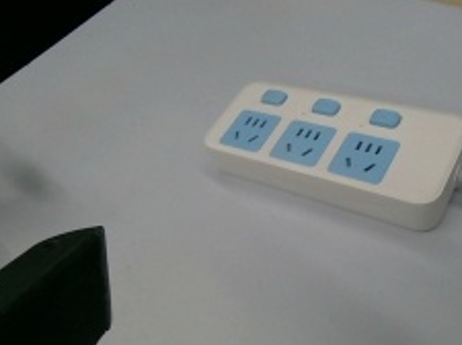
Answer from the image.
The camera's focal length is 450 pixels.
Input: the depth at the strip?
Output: About 27.2 centimetres
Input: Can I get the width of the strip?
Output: About 7.4 centimetres
